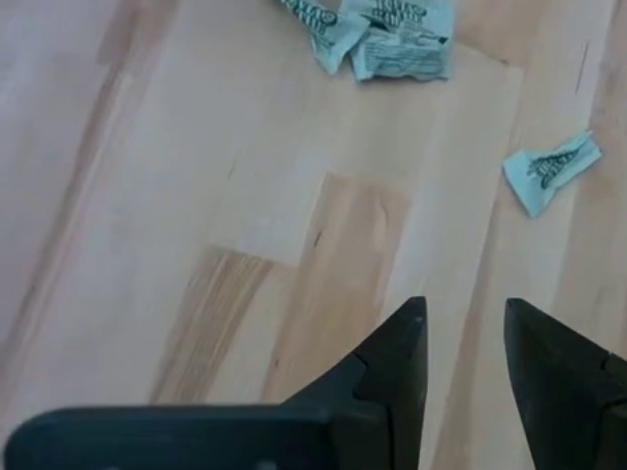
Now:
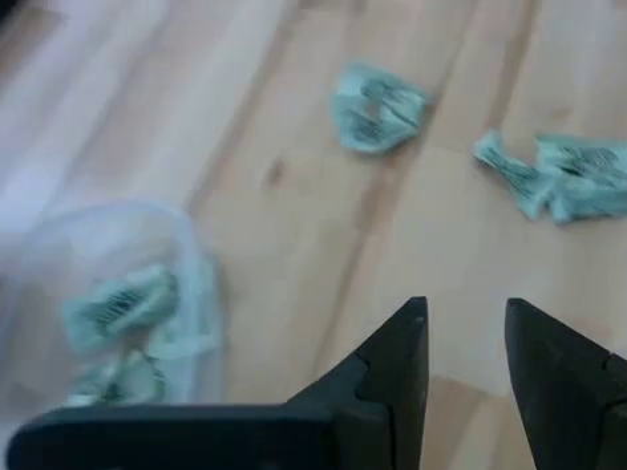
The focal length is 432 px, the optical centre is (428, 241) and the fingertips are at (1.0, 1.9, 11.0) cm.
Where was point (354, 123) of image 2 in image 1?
out of view
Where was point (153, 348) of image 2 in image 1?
out of view
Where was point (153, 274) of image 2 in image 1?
out of view
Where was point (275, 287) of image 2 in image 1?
out of view
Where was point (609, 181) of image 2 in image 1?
[416, 39]
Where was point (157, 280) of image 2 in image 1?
out of view
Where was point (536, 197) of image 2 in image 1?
[336, 48]
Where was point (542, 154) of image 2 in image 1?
[347, 0]
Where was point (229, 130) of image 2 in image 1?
out of view
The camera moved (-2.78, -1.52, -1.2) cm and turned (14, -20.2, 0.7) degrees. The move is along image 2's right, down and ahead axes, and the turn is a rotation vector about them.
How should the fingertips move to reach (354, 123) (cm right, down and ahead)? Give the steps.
Same point in image 1: out of view, so can't triangulate
Depth by eye ≈ 26.1 cm
Right of the camera = (x − centre x) × depth / focal length = (354 − 428) × 26.1 / 432 = -4.5 cm
Down from the camera = (y − centre y) × depth / focal length = (123 − 241) × 26.1 / 432 = -7.1 cm
From the fingertips = (right, down, depth) − fingertips = (-4.5, -7.1, 26.1) − (1.0, 1.9, 11.0) = (-5.5, -9.0, 15.1) cm
Is that point where the fingertips would close? no
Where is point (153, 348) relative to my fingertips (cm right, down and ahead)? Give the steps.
Same point in image 1: out of view, so can't triangulate
Depth by eye ≈ 21.6 cm
Right of the camera ≈ -14.0 cm
Down from the camera ≈ 5.4 cm
From the fingertips = (right, down, depth) − fingertips = (-14.0, 5.4, 21.6) − (1.0, 1.9, 11.0) = (-15.0, 3.5, 10.6) cm
Is that point where the fingertips would close? no
